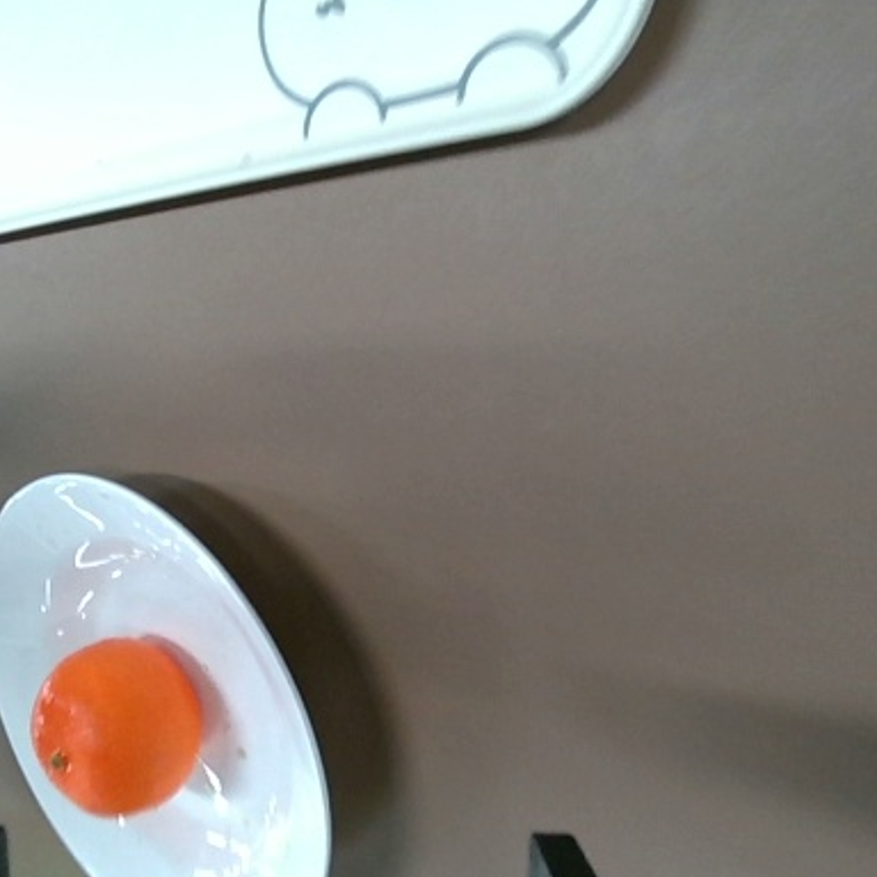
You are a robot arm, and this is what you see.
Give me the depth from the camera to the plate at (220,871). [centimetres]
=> The plate at (220,871) sits 38.6 cm from the camera.
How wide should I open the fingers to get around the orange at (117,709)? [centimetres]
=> Side to side, the width of the orange at (117,709) is about 6.8 cm.
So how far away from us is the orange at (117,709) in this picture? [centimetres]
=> Along the camera's viewing axis, the orange at (117,709) is 35.1 cm out.
